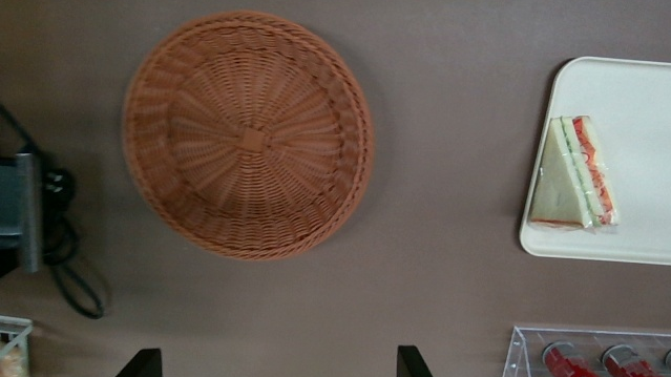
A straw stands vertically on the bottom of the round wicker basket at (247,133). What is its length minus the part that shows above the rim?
1.9 in
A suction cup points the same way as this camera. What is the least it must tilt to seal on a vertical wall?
73 degrees
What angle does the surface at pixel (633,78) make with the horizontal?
1 degree
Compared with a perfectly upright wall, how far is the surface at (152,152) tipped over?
36 degrees
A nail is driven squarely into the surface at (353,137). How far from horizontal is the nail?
33 degrees
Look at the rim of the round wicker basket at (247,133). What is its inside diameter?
10.9 in
